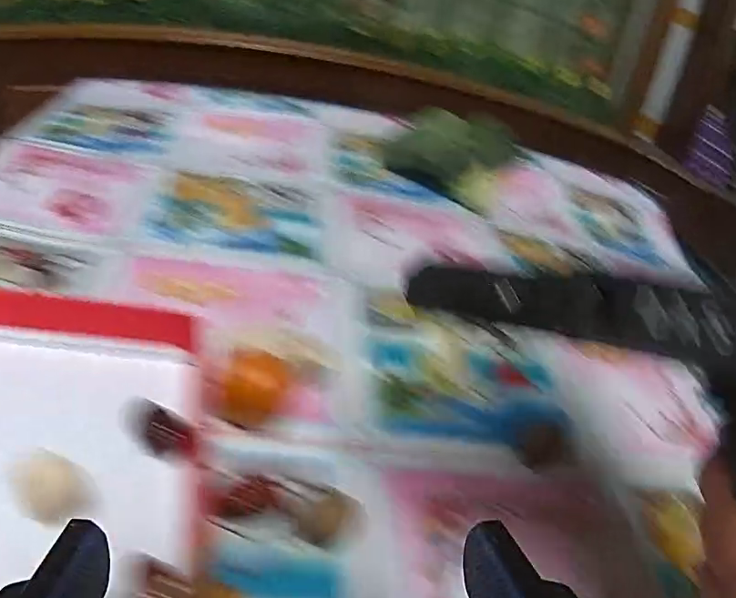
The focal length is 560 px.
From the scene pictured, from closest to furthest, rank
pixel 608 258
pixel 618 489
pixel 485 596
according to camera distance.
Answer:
pixel 485 596, pixel 618 489, pixel 608 258

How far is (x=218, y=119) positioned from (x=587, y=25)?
1.165 meters

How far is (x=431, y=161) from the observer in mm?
503

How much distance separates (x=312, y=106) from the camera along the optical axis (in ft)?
1.958

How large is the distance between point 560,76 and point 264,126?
3.488 feet

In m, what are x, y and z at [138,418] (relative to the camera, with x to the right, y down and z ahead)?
(-0.092, 0.047, 0.209)

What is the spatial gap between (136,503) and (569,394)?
24.4 centimetres

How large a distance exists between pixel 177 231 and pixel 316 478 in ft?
0.660

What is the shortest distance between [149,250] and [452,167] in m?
0.284

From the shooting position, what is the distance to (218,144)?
0.487 metres

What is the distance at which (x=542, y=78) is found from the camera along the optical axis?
1.309m

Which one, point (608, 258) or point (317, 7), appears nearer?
point (608, 258)

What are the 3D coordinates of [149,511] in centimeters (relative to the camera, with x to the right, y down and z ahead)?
(-7.5, 7.3, 17.6)

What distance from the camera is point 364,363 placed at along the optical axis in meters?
0.286

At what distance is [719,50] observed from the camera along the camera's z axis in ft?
4.058

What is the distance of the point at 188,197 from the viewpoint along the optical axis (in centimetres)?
39.0

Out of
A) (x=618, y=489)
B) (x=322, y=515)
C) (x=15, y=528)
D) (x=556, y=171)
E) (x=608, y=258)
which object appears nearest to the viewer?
(x=15, y=528)

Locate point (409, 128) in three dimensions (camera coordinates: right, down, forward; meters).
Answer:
(0.042, -0.160, 0.514)

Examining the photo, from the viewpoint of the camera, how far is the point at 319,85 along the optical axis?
118.2 cm

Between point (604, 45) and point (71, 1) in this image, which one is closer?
point (71, 1)

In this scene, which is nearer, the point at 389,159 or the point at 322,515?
the point at 322,515

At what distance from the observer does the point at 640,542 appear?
23.2 cm

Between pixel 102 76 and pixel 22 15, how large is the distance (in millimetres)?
273
